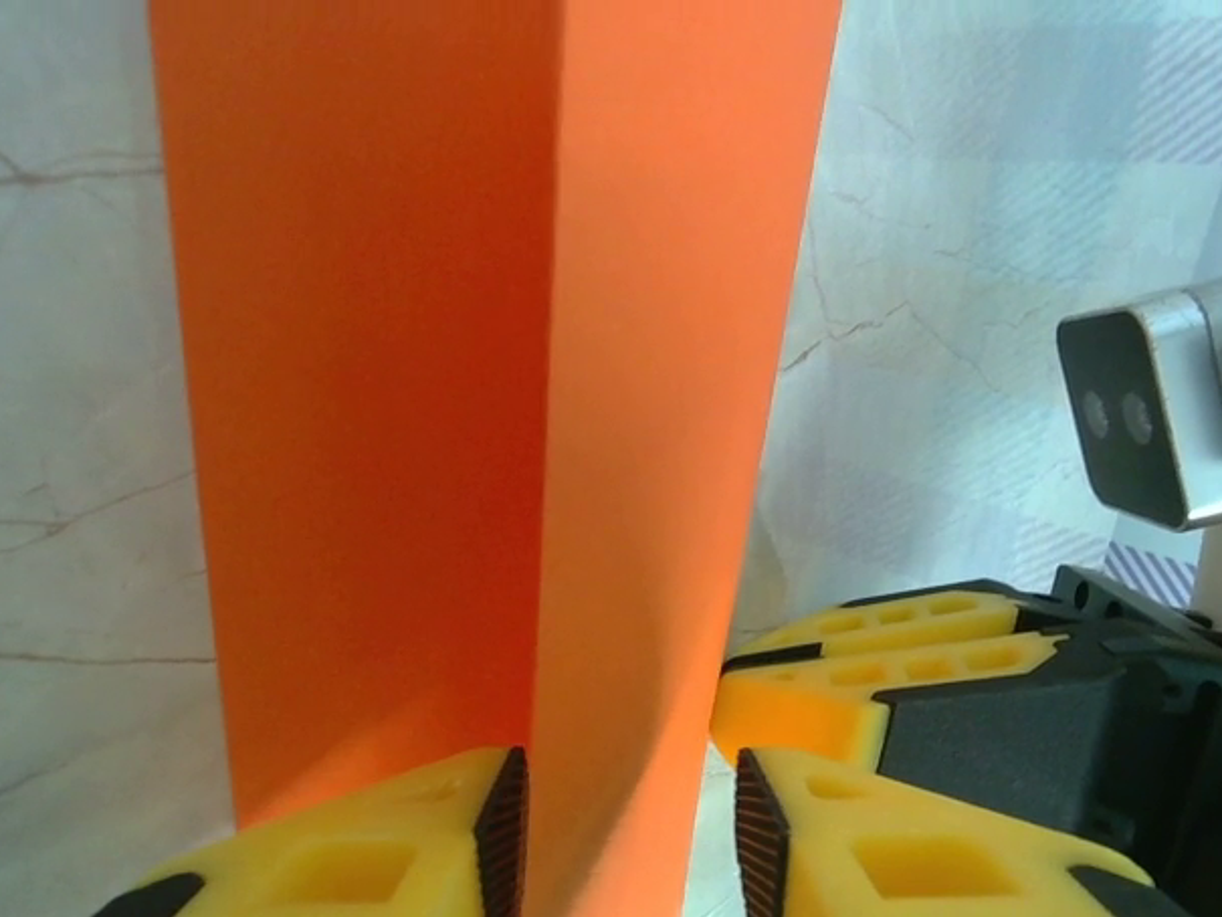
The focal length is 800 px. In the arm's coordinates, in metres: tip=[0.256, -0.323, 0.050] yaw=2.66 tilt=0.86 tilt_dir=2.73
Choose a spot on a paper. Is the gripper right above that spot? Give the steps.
Paper: pixel (495, 364)
Spot straight below the gripper: (457, 680)
Offset right in the image ≈ -0.011 m, ignoring height (the point only appears right of the landing spot because of the viewpoint)
Offset up in the image ≈ 0.052 m
Image right, in the arm's axes = (cos(yaw), sin(yaw)) = (cos(2.66), sin(2.66)) = (-0.886, 0.463)
Image up, in the arm's axes = (-sin(yaw), cos(yaw)) = (-0.463, -0.886)
Move = offset right × image right + offset up × image up = -0.011 × (-0.886, 0.463) + 0.052 × (-0.463, -0.886) = (-0.014, -0.051) m
Target = tip + move = (0.256, -0.323) + (-0.014, -0.051) = (0.242, -0.374) m
Distance to move = √((-0.014)² + (-0.051)²) = 0.053 m
Lined up (within 0.02 m)? 0.053 ≥ 0.02, so no
